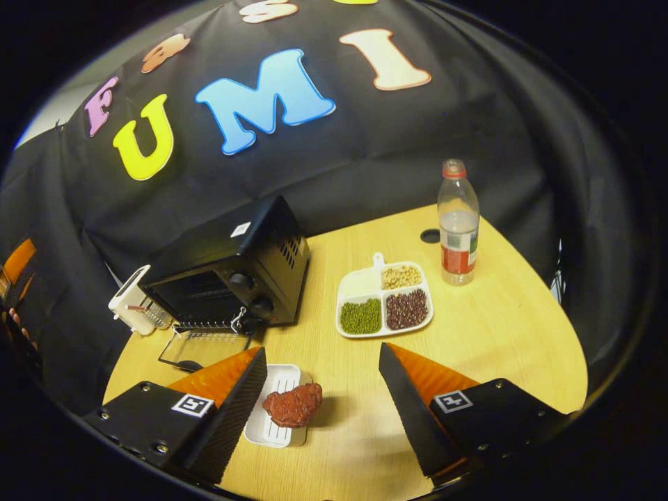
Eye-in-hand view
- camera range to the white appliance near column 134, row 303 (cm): 47.3
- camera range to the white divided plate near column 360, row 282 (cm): 40.8
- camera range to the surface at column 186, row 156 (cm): 50.5
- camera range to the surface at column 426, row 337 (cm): 28.2
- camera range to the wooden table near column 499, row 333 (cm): 23.2
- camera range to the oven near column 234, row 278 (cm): 30.2
